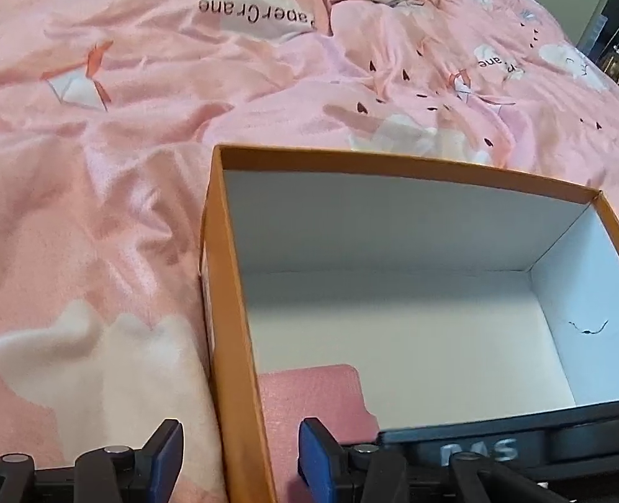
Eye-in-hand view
Pixel (256, 243) lies at roughly 29.3 cm from the camera.
Looking through the camera, pixel (470, 109) is about 56.5 cm away.
The camera is separated from pixel (510, 86) by 70.5 cm.
Relative to the camera, pixel (452, 325) sits at a depth of 34.7 cm.
The distance between the lens and pixel (479, 307) is 36.5 cm.
The distance from the camera to pixel (370, 289) is 34.4 cm.
